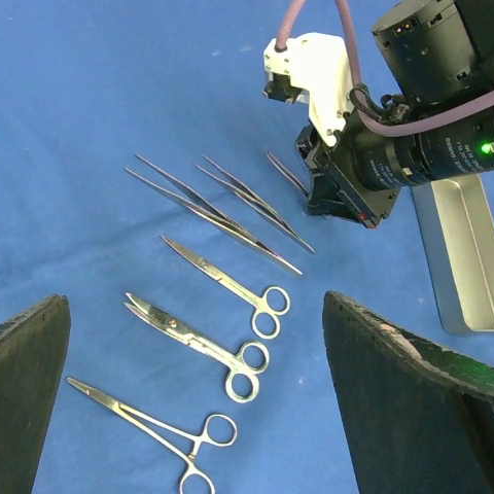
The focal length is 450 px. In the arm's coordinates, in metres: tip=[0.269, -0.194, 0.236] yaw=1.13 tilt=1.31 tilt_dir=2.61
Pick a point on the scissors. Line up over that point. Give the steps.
Scissors: pixel (118, 407)
Spot straight below the gripper: (104, 381)
Error right in the image ≈ 0.012 m
Error up in the image ≈ -0.019 m
Image right, in the arm's axes = (cos(yaw), sin(yaw)) = (cos(1.13), sin(1.13)) = (0.427, 0.904)
Image up, in the arm's axes = (-sin(yaw), cos(yaw)) = (-0.904, 0.427)
Move = error right × image right + error up × image up = 0.012 × (0.427, 0.904) + (-0.019) × (-0.904, 0.427) = (0.022, 0.003) m
New position = tip + move = (0.269, -0.194) + (0.022, 0.003) = (0.291, -0.191) m
Length of the move = √(0.022² + 0.003²) = 0.022 m
Already lined up (within 0.02 m)? 0.022 ≥ 0.02, so no
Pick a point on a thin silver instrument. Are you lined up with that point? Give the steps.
Thin silver instrument: pixel (258, 301)
Spot straight below the gripper: (104, 381)
Error right in the image ≈ 0.134 m
Error up in the image ≈ 0.075 m
Image right, in the arm's axes = (cos(yaw), sin(yaw)) = (cos(1.13), sin(1.13)) = (0.427, 0.904)
Image up, in the arm's axes = (-sin(yaw), cos(yaw)) = (-0.904, 0.427)
Move = error right × image right + error up × image up = 0.134 × (0.427, 0.904) + 0.075 × (-0.904, 0.427) = (-0.011, 0.153) m
New position = tip + move = (0.269, -0.194) + (-0.011, 0.153) = (0.258, -0.041) m
Length of the move = √((-0.011)² + 0.153²) = 0.153 m
Lined up (within 0.02 m)? 0.153 ≥ 0.02, so no
